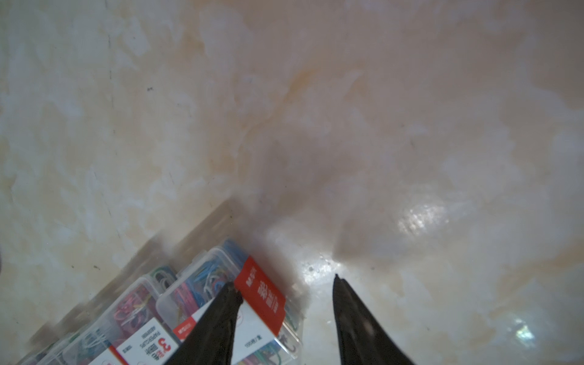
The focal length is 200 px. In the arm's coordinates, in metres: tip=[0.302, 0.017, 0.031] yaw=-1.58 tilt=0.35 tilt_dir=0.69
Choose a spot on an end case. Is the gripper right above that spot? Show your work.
End case: pixel (202, 274)
Going straight down, the gripper lands at: (296, 264)
Error right in the image ≈ -0.047 m
Error up in the image ≈ 0.001 m
Image right, in the arm's axes = (cos(yaw), sin(yaw)) = (cos(-1.58), sin(-1.58)) = (-0.009, -1.000)
Image up, in the arm's axes = (-sin(yaw), cos(yaw)) = (1.000, -0.009)
Move = error right · image right + error up · image up = -0.047 · (-0.009, -1.000) + 0.001 · (1.000, -0.009) = (0.001, 0.047) m
New position = tip + move = (0.302, 0.017) + (0.001, 0.047) = (0.303, 0.064) m
Distance to move = √(0.001² + 0.047²) = 0.047 m
Lined up (within 0.02 m)? 0.047 ≥ 0.02, so no
